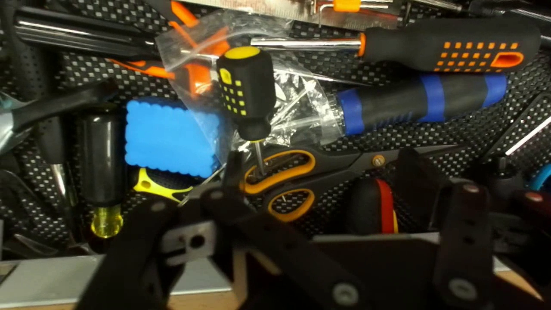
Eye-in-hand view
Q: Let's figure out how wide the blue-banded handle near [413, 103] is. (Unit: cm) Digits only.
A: 3.2
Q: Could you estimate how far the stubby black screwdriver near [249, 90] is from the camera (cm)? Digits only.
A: 16.9
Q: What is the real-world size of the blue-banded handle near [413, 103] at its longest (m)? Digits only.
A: 0.107
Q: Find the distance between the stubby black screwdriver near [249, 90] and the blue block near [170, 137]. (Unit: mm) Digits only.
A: 72
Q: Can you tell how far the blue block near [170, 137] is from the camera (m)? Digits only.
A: 0.208
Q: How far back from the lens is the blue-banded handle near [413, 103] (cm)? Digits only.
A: 20.5
